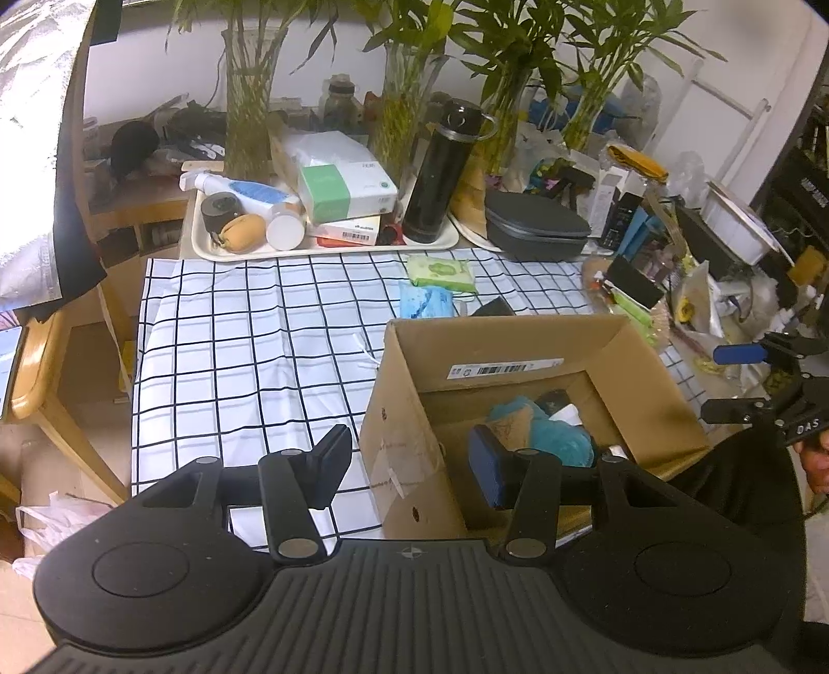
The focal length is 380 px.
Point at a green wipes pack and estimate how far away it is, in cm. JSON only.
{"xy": [453, 275], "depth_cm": 56.4}
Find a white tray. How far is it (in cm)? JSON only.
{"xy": [205, 249], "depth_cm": 48.2}
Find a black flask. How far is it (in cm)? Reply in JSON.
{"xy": [456, 134], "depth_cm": 48.6}
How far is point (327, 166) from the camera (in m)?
0.540
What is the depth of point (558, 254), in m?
0.673
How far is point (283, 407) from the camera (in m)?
0.376
